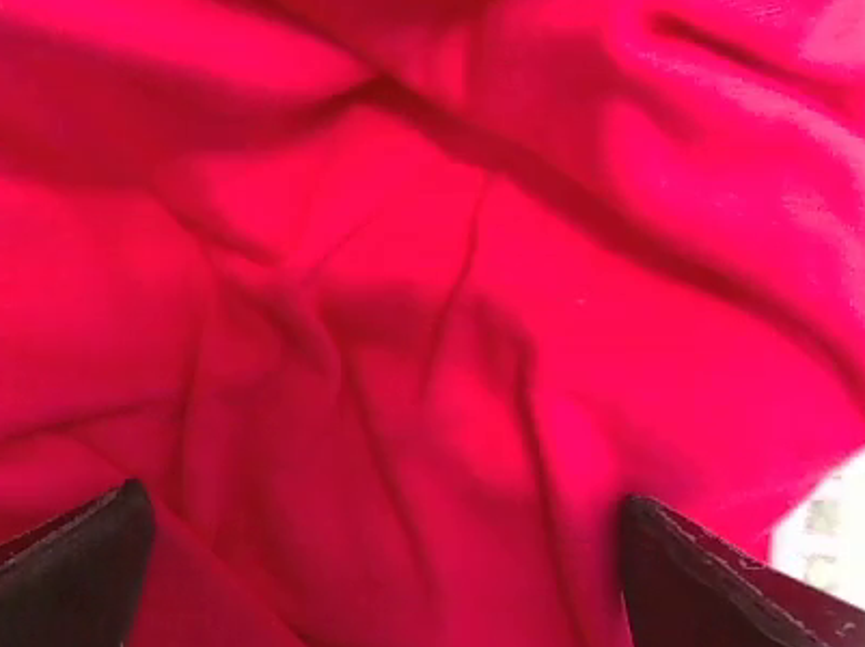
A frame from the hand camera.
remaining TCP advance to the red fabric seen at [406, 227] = 4 centimeters
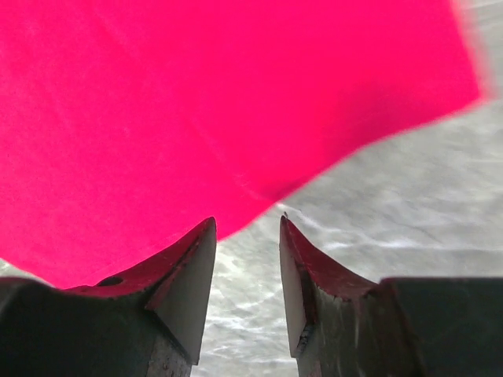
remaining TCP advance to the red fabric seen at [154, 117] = 6 centimeters
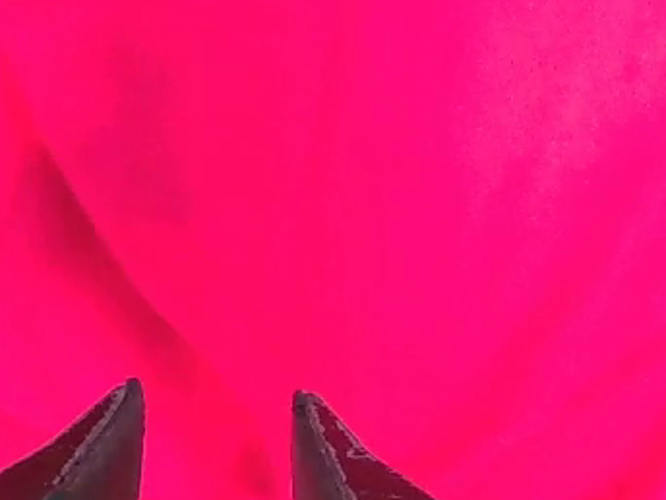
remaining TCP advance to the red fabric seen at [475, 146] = 10 centimeters
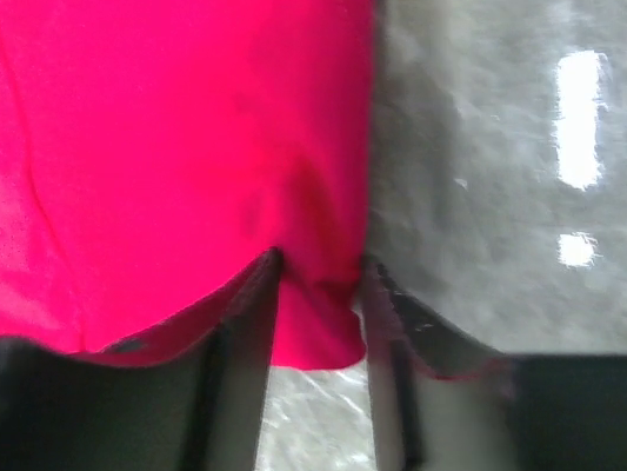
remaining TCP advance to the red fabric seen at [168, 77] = 4 centimeters
